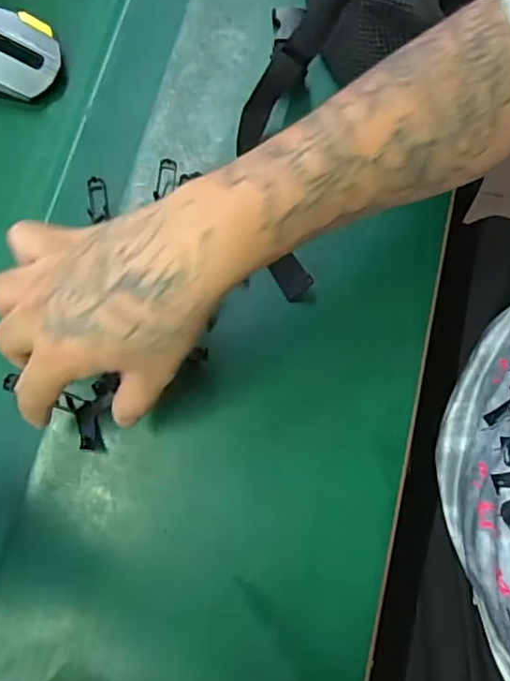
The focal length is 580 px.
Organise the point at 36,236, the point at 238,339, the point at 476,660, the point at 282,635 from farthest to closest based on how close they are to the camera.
the point at 476,660 > the point at 238,339 > the point at 282,635 > the point at 36,236

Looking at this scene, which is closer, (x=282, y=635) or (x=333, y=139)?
(x=333, y=139)

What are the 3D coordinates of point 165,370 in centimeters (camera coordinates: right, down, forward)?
(-4.9, 1.7, 32.6)

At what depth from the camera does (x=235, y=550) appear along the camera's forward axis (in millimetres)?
387

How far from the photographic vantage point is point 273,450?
40.3 centimetres

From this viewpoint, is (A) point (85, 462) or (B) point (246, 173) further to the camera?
(A) point (85, 462)

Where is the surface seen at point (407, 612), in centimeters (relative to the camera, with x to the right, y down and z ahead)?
(11.9, 21.1, 43.7)

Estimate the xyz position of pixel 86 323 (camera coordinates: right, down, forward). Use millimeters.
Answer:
(-84, -8, 302)

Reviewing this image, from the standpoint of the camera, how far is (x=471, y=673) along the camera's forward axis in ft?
1.54

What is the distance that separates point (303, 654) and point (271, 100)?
40.1cm

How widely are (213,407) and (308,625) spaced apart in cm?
15.9

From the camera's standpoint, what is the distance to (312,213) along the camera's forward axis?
30.0cm

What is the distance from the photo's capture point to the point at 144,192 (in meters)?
0.45

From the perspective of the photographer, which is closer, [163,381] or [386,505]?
[163,381]

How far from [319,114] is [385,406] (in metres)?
0.21

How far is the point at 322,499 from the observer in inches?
15.42

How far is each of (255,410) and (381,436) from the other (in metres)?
0.09

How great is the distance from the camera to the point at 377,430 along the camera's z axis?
0.41 metres

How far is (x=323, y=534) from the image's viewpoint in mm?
387

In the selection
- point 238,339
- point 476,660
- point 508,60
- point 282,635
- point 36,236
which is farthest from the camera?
point 476,660

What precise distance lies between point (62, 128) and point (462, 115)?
0.32 m

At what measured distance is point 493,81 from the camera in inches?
11.55

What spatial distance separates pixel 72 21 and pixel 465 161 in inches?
14.58
